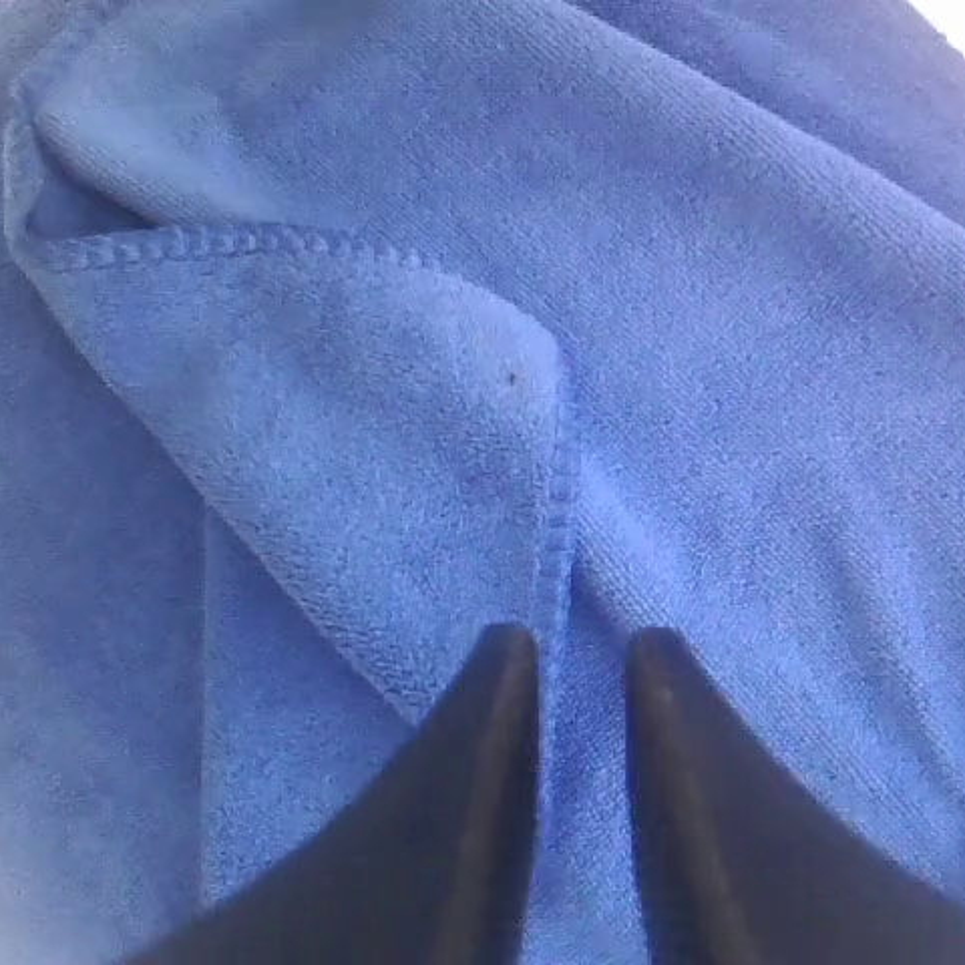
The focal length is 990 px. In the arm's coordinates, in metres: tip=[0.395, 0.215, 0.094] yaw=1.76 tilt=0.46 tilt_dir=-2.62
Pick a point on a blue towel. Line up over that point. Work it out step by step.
Blue towel: at (378, 330)
Where the gripper would land: (635, 644)
Offset right in the image ≈ -0.047 m
Offset up in the image ≈ 0.059 m
Image right, in the arm's axes = (cos(yaw), sin(yaw)) = (cos(1.76), sin(1.76)) = (-0.188, 0.982)
Image up, in the arm's axes = (-sin(yaw), cos(yaw)) = (-0.982, -0.188)
Move = offset right × image right + offset up × image up = -0.047 × (-0.188, 0.982) + 0.059 × (-0.982, -0.188) = (-0.049, -0.057) m
Target = tip + move = (0.395, 0.215) + (-0.049, -0.057) = (0.346, 0.158) m
Distance to move = √((-0.049)² + (-0.057)²) = 0.075 m
Lined up to begin with (within 0.02 m)? 0.075 ≥ 0.02, so no
